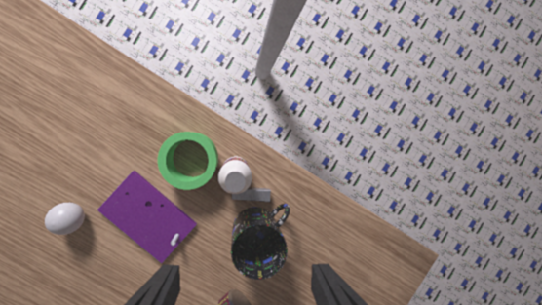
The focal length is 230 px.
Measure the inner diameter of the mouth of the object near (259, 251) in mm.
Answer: 89 mm
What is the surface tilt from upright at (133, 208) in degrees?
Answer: 90°
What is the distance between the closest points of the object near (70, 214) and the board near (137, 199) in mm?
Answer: 21 mm
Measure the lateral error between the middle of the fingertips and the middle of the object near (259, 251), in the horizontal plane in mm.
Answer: 137 mm
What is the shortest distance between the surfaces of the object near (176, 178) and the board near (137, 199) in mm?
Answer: 40 mm
